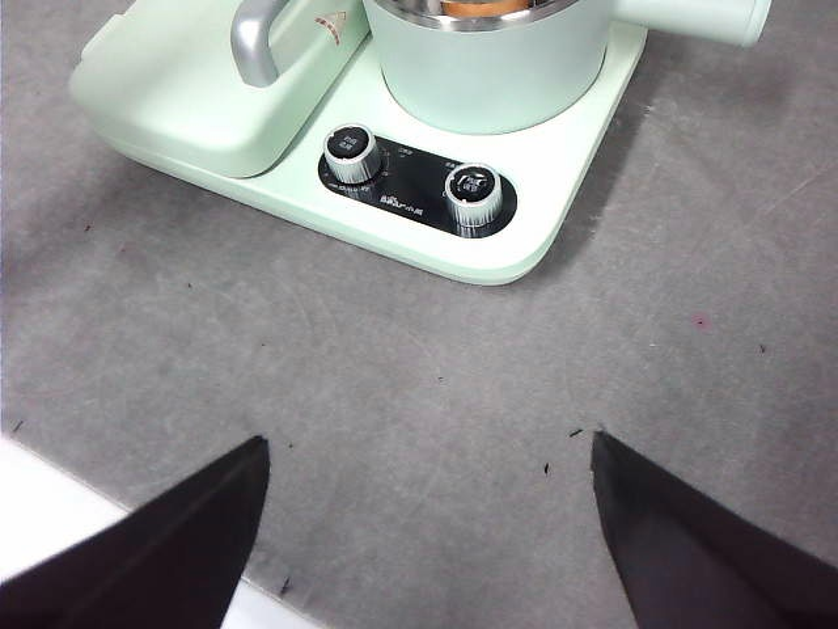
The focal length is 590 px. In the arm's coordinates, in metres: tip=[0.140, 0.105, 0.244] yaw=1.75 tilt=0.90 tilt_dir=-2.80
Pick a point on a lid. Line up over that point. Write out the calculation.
Lid: pixel (159, 84)
Where the gripper would land: (509, 571)
Offset right in the picture ≈ -0.207 m
Offset up in the picture ≈ 0.286 m
Picture right, in the arm's axes = (cos(yaw), sin(yaw)) = (cos(1.75), sin(1.75)) = (-0.178, 0.984)
Picture up, in the arm's axes = (-sin(yaw), cos(yaw)) = (-0.984, -0.178)
Move = offset right × picture right + offset up × picture up = -0.207 × (-0.178, 0.984) + 0.286 × (-0.984, -0.178) = (-0.245, -0.255) m
Goal = tip + move = (0.140, 0.105) + (-0.245, -0.255) = (-0.105, -0.150) m
Length of the move = √((-0.245)² + (-0.255)²) = 0.354 m
Lined up already (within 0.02 m)? 0.354 ≥ 0.02, so no
